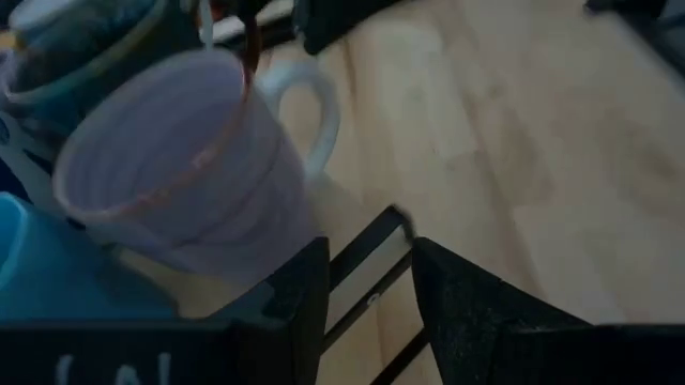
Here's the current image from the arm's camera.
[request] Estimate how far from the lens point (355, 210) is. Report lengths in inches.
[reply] 7.9
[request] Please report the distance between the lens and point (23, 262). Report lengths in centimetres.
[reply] 12.3
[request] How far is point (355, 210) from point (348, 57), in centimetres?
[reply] 41.5
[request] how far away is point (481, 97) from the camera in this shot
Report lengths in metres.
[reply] 0.415
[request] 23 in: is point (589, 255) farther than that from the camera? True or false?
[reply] false
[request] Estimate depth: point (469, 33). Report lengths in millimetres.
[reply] 489
